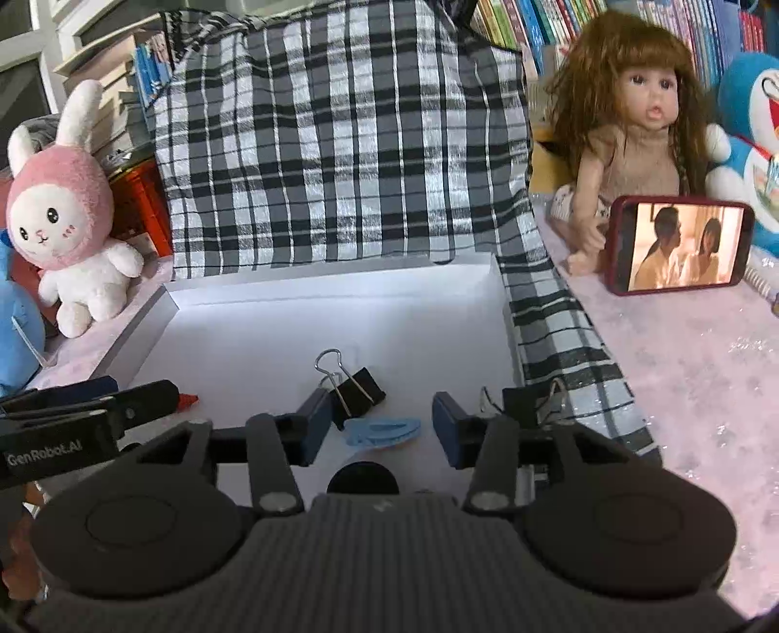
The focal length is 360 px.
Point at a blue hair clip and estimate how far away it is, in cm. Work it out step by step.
Position in the image: (382, 431)
Endpoints: (344, 434), (418, 434)
Size in pixels = 418 - 344 = 74 px
Actual size ≈ 3.9 cm
Depth = focal length × actual size / size in pixels = 360 × 3.9 / 74 = 19.0 cm
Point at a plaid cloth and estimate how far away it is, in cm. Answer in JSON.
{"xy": [341, 146], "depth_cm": 32.7}
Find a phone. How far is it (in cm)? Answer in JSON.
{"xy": [679, 251], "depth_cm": 22.0}
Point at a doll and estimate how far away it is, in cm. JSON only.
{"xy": [633, 127], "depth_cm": 23.0}
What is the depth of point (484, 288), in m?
0.26
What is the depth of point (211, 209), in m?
0.35
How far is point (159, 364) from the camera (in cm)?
26.7
